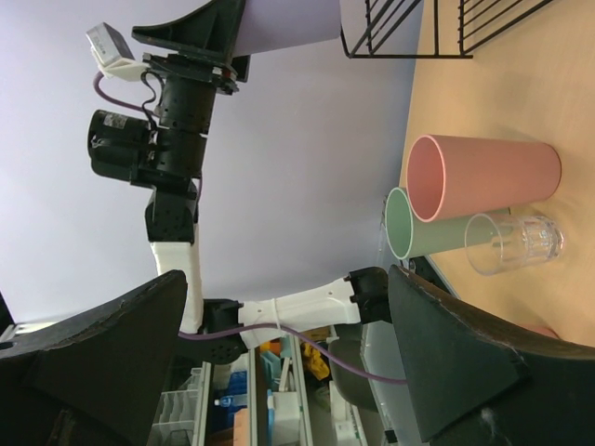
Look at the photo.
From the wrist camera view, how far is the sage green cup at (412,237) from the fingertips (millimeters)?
285 millimeters
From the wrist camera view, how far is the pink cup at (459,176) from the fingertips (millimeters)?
235 millimeters
